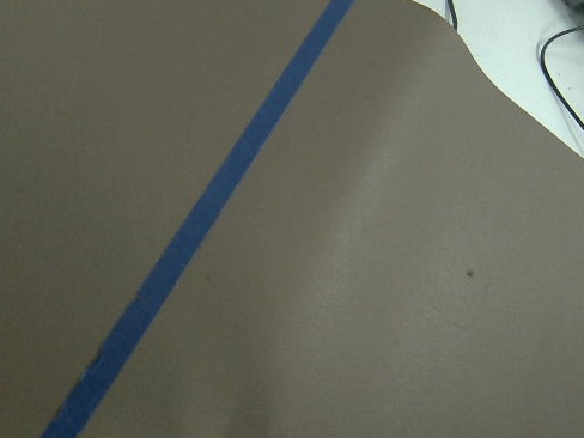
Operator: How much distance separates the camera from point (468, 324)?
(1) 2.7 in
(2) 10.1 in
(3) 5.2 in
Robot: 2
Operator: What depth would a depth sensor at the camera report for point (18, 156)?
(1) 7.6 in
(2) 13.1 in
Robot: 1
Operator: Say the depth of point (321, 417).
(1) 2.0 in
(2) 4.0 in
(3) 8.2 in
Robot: 3
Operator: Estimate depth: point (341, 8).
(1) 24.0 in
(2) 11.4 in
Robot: 2
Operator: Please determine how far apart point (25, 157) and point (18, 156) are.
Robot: 0.1 in
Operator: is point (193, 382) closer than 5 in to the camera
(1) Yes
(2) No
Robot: 2
